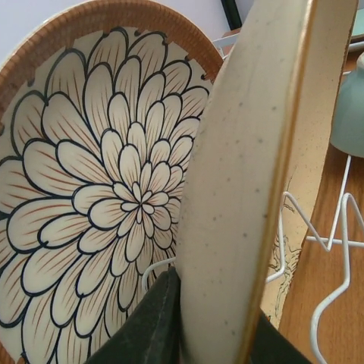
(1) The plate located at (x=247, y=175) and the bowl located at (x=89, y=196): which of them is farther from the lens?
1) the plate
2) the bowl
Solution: 2
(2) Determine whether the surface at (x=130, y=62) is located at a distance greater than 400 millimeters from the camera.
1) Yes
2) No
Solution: 2
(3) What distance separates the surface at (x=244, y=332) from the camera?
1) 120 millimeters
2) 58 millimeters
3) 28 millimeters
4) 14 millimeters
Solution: 2
